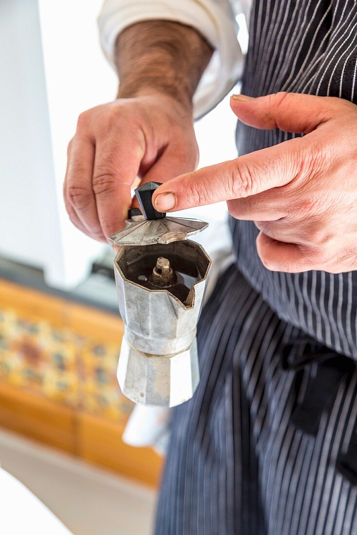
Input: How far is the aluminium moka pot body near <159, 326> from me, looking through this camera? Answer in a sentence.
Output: In this image, the depth of the aluminium moka pot body near <159, 326> is roughly 0.576 metres.
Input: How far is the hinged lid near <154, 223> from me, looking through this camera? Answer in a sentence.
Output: In this image, the depth of the hinged lid near <154, 223> is roughly 0.578 metres.
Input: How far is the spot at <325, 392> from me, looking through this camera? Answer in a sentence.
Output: In this image, the depth of the spot at <325, 392> is roughly 0.826 metres.
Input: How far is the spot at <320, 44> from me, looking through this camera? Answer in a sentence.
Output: In this image, the depth of the spot at <320, 44> is roughly 0.723 metres.
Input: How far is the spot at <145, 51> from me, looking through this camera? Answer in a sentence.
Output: In this image, the depth of the spot at <145, 51> is roughly 0.864 metres.
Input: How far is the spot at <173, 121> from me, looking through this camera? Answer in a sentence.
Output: In this image, the depth of the spot at <173, 121> is roughly 0.761 metres.
